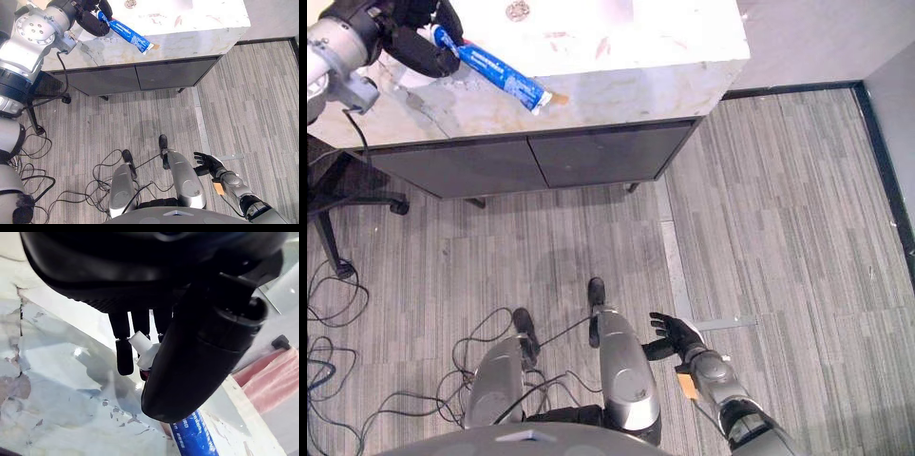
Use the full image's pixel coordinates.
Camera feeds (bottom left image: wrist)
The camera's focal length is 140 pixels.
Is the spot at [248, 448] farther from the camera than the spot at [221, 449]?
yes
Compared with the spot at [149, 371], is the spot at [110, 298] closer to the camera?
yes
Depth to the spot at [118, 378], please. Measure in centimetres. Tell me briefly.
The spot at [118, 378] sits about 17.4 cm away.
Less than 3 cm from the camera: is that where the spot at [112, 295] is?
no
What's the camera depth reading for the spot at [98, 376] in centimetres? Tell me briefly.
Maybe 15.8 cm.
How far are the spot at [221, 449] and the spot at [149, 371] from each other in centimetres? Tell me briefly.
roughly 23.5 cm
